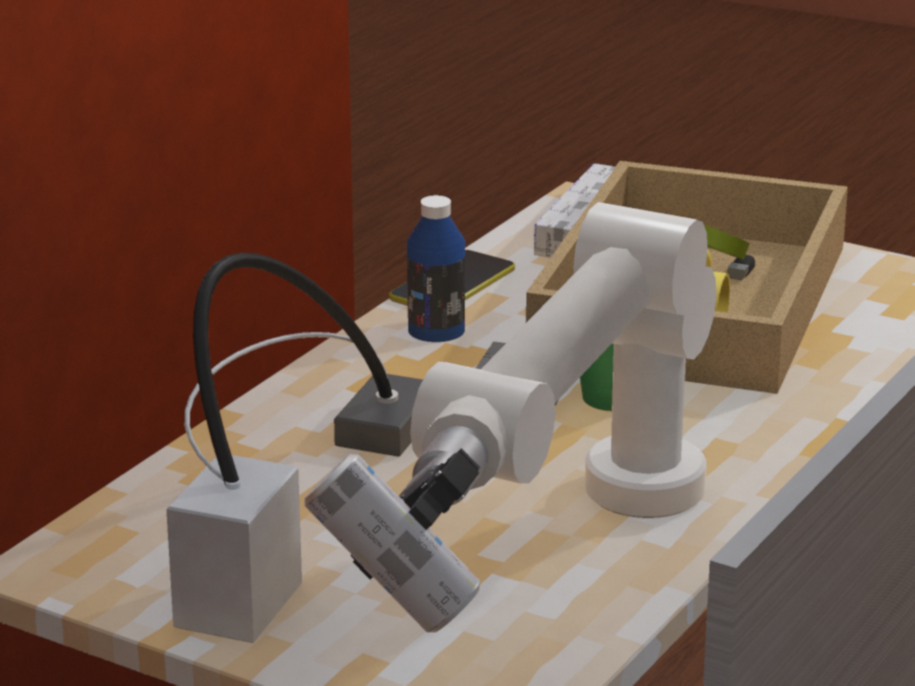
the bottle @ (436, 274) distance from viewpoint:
2.51 metres
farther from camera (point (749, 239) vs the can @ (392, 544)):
point (749, 239)
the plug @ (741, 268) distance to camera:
2.67 metres
